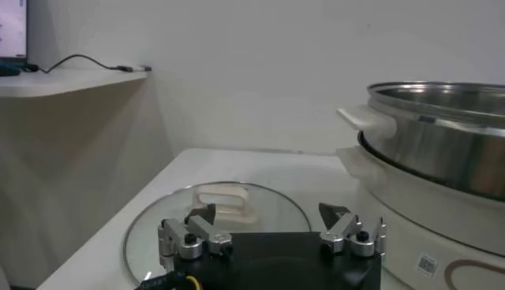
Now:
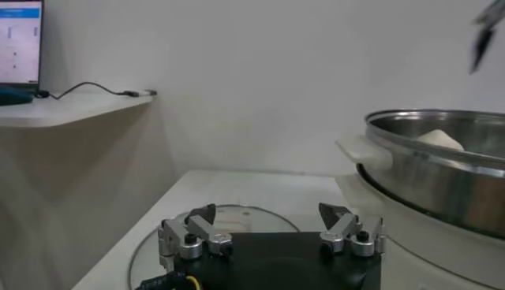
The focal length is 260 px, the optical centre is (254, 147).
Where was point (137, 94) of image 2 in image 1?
[131, 70]
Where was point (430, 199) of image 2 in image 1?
[434, 165]
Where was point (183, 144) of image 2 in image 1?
[179, 122]
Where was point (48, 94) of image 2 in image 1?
[37, 68]
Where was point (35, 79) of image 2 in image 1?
[22, 53]
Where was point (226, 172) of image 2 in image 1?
[224, 150]
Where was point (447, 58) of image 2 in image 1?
[452, 32]
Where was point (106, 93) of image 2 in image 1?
[98, 67]
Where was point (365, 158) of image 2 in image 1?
[368, 124]
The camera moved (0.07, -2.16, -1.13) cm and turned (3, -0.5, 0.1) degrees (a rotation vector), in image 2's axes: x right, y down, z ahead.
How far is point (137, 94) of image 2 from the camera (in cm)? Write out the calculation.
Match in image 1: (131, 70)
Lens distortion: small
With the camera's turn undone = (131, 70) rotated by (-3, 0.5, -0.1) degrees = (135, 85)
Shift in y = 85 - 94 = -9 px, too small to triangulate
Estimated depth ≈ 64.3 cm
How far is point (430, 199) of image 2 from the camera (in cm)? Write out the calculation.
Match in image 1: (434, 165)
Lens distortion: small
With the camera's turn undone = (434, 165) rotated by (-3, 0.5, -0.1) degrees = (438, 179)
Shift in y = 179 - 199 = -20 px
Pixels from centre = 179 - 147 = 32 px
Depth = (focal length · move down - pixels from centre · move ahead) / shift = (260 · (-2.16) - 32 · (-1.13)) / (-20) = (-561.6 - (-36.16)) / (-20) = -525.44 / (-20) = 26.3 cm
